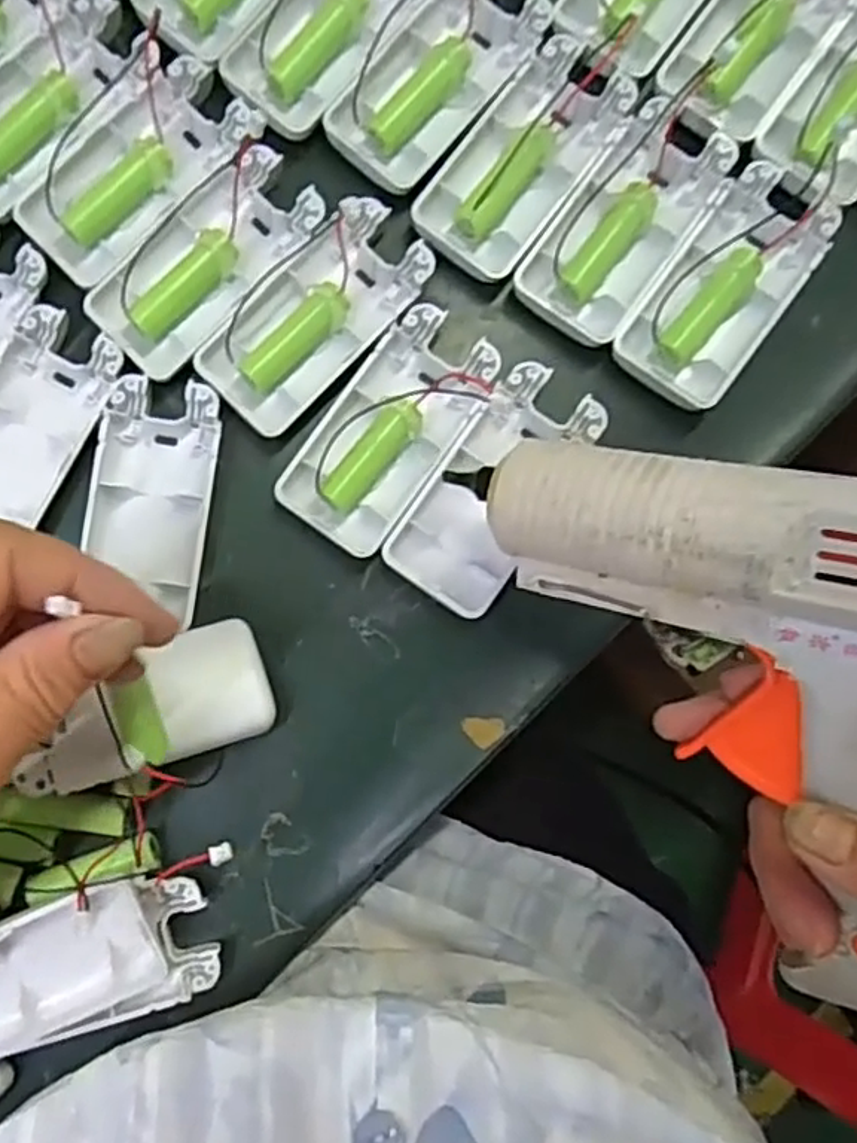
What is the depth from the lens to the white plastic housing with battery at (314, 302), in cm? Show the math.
Edges: (417, 240), (241, 418)
Real size parallel to the image plane ~ 9.7 cm
Apparent size = sqrt((417 - 241)**2 + (418 - 240)**2) = 250 px
Focal length ~ 870 px
Distance from the camera = focal length * real size / apparent size = 870 * 9.7 / 250 = 33.8 cm
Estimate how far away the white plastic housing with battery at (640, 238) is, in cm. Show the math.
Edges: (718, 133), (567, 335)
Real size parallel to the image plane ~ 9.8 cm
Apparent size = sqrt((718 - 567)**2 + (335 - 133)**2) = 252 px
Distance from the camera = focal length * real size / apparent size = 870 * 9.8 / 252 = 33.8 cm
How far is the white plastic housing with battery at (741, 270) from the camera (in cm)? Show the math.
Edges: (821, 201), (670, 403)
Real size parallel to the image plane ~ 9.7 cm
Apparent size = sqrt((821 - 670)**2 + (403 - 201)**2) = 252 px
Distance from the camera = focal length * real size / apparent size = 870 * 9.7 / 252 = 33.5 cm
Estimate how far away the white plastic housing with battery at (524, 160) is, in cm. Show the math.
Edges: (621, 74), (461, 270)
Real size parallel to the image plane ~ 9.8 cm
Apparent size = sqrt((621 - 461)**2 + (270 - 74)**2) = 253 px
Distance from the camera = focal length * real size / apparent size = 870 * 9.8 / 253 = 33.7 cm
